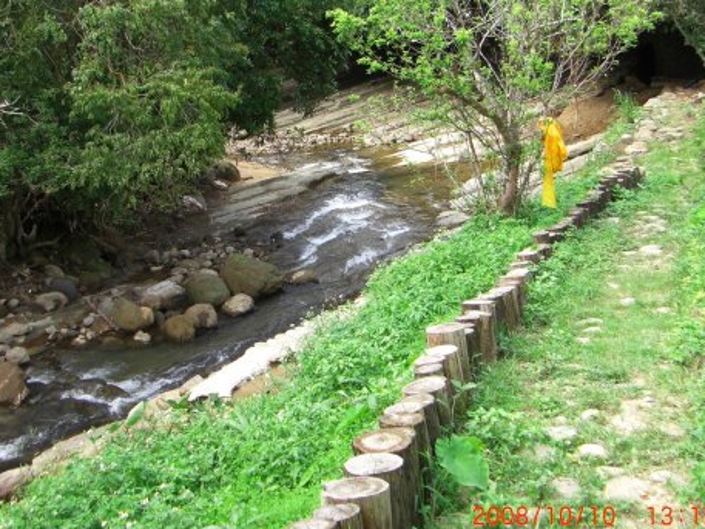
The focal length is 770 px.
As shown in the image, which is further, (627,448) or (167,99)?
(167,99)

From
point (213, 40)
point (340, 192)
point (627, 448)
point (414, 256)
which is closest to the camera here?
point (627, 448)

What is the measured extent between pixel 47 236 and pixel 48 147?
167 inches

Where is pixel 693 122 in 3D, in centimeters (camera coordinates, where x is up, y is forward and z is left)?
(293, 1624, -701)

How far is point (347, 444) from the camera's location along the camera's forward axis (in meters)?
4.57

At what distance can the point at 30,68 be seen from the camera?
11122 mm

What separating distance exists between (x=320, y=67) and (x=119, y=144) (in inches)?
315

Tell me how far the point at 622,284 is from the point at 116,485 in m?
4.72

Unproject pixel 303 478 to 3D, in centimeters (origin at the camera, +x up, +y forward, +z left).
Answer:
(-121, 439, 28)

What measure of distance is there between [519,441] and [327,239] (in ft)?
38.9

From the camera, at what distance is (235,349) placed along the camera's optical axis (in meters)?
11.0

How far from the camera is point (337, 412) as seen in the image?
511cm

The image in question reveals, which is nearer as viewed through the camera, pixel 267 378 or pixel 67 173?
pixel 267 378

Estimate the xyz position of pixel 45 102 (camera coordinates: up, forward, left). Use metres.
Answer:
(2.43, 11.29, 4.61)

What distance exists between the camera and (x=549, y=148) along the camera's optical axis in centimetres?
956

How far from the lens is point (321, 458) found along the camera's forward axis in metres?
4.53

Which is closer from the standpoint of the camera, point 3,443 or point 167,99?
point 3,443

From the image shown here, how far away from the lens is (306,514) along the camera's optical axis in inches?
147

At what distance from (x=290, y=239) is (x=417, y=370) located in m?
11.8

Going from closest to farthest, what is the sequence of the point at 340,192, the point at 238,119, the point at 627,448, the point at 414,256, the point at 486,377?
the point at 627,448, the point at 486,377, the point at 414,256, the point at 238,119, the point at 340,192

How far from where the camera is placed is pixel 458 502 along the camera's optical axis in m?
4.10

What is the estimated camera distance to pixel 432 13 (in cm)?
889

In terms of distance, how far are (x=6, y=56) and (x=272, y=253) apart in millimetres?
6373
